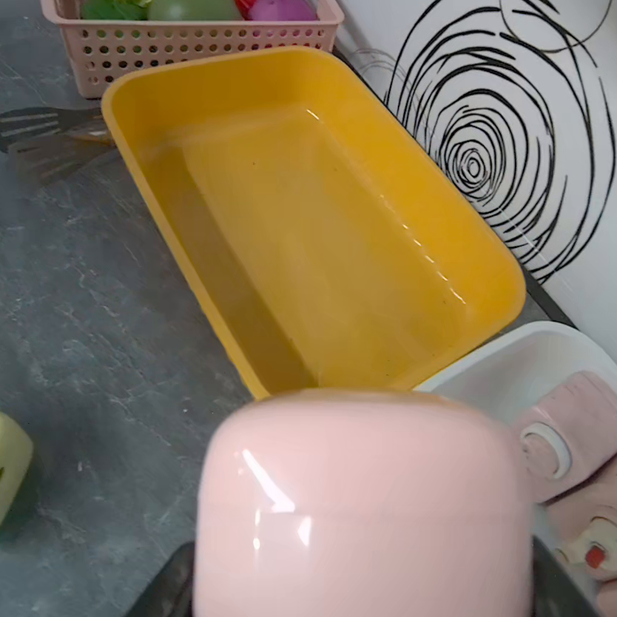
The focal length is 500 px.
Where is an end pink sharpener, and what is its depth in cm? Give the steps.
Pixel: (364, 577)
Edges: (195, 558), (530, 558)
Apparent span = 530 − 195 = 335 px
Real span ≈ 5.1 cm
Depth = focal length × real span / apparent span = 500 × 5.1 / 335 = 7.6 cm
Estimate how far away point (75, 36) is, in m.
0.458
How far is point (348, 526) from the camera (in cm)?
7.1
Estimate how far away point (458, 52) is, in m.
0.554
